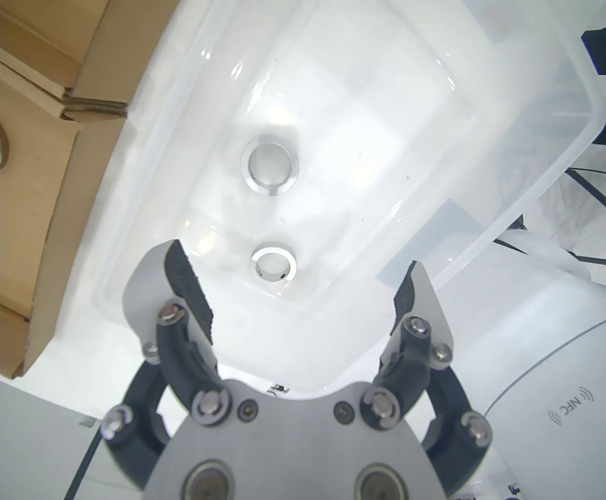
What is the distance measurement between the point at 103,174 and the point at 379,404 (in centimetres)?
25.9

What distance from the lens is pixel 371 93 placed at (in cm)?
18.0

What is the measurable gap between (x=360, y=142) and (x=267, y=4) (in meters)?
0.12

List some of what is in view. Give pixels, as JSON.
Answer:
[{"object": "smaller ring", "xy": [274, 268]}, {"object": "larger ring", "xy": [269, 163]}]

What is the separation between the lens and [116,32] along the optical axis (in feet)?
0.38

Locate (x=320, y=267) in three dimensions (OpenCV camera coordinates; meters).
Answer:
(0.028, 0.016, 0.250)

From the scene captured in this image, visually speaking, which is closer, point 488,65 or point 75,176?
point 75,176

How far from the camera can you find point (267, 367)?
285 millimetres

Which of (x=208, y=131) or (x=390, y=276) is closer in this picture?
(x=208, y=131)

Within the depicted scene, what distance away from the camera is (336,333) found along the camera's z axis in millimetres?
290

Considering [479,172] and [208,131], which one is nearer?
[208,131]

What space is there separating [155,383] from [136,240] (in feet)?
0.64

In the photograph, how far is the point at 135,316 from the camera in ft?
0.25

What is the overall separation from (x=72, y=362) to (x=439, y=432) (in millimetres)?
442

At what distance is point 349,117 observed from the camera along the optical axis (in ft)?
0.61

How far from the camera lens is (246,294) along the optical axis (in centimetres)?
25.7

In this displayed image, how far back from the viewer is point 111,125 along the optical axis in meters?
0.16

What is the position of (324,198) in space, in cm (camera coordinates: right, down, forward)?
(2.8, -5.2, 21.7)
